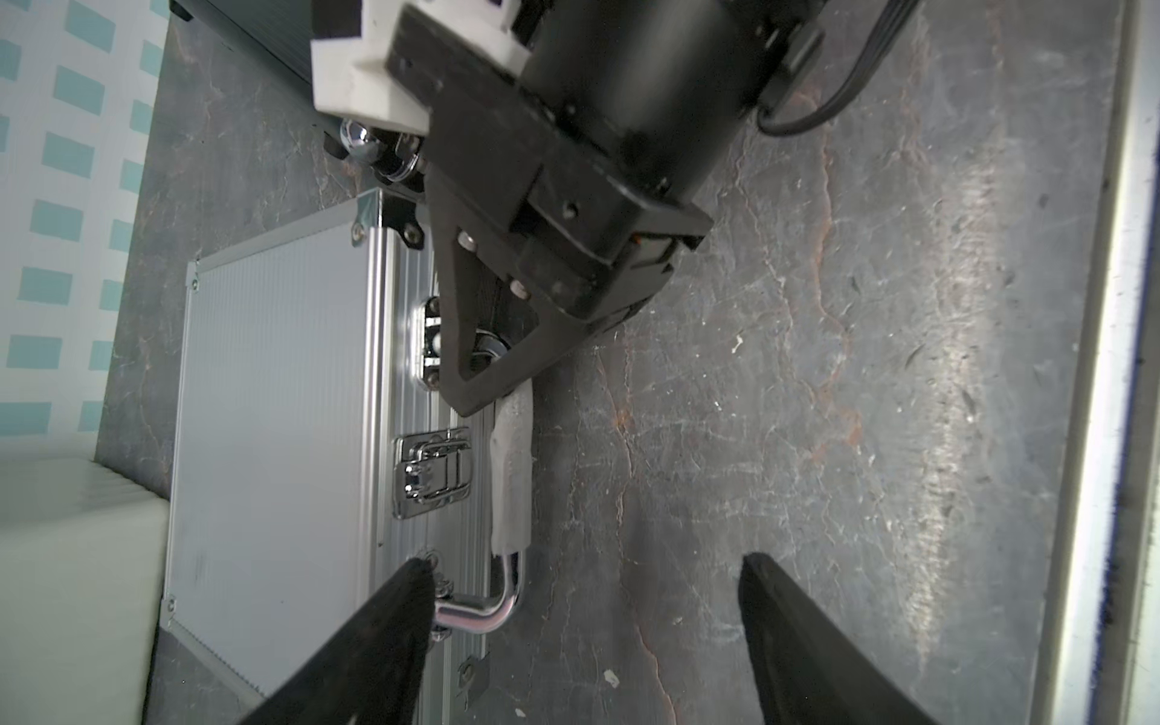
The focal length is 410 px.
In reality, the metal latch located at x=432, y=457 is 3cm wide.
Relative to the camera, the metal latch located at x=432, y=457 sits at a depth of 16cm.
